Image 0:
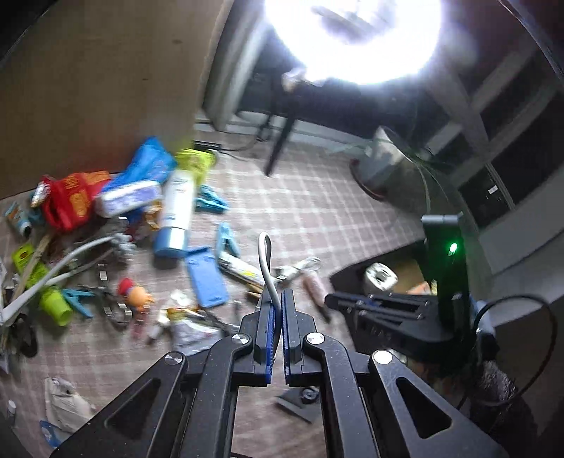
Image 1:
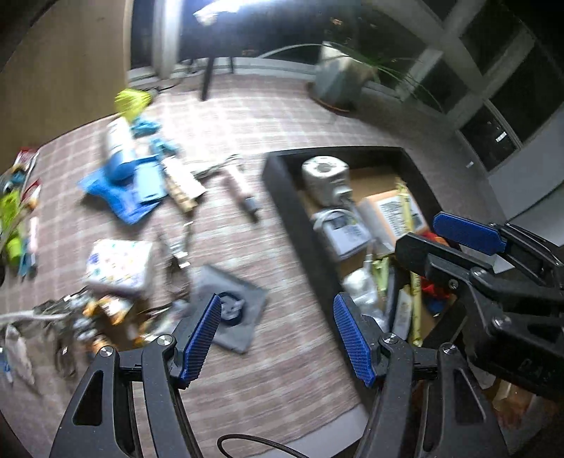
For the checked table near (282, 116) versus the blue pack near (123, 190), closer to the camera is the blue pack.
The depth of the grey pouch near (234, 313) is 217 millimeters.
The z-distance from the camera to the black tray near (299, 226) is 247 millimeters.
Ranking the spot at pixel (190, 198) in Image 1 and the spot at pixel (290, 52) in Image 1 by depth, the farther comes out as the spot at pixel (290, 52) in Image 1.
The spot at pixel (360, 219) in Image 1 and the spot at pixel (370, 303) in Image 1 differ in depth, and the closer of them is the spot at pixel (370, 303) in Image 1.
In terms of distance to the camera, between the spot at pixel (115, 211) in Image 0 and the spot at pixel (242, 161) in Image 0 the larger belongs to the spot at pixel (242, 161) in Image 0.
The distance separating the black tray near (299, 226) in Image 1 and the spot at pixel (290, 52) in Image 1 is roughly 532 millimeters.
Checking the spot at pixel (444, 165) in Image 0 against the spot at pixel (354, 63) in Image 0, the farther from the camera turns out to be the spot at pixel (444, 165) in Image 0.
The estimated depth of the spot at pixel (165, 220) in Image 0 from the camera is 246 millimeters.
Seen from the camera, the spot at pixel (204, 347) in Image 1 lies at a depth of 83 millimeters.
